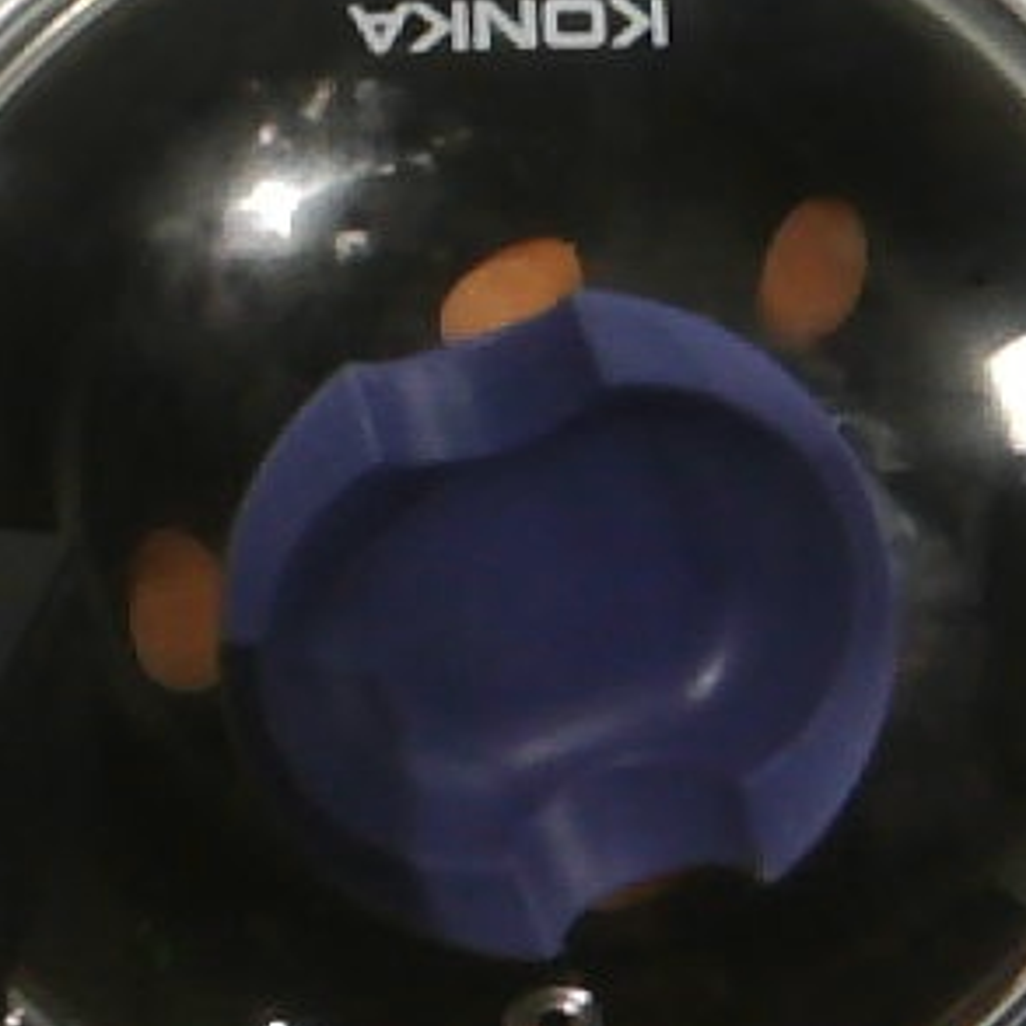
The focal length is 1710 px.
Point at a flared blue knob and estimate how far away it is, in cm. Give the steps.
Pixel: (562, 618)
Edge pixels: (241, 735), (889, 509)
Size in pixels = √((889 − 241)² + (735 − 509)²) = 686 px
Actual size ≈ 6.1 cm
Distance from the camera = focal length × actual size ÷ size in pixels = 1710 × 6.1 ÷ 686 = 15.2 cm
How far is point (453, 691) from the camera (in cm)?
15.5
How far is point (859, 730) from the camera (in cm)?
15.4
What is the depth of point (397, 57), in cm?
19.6
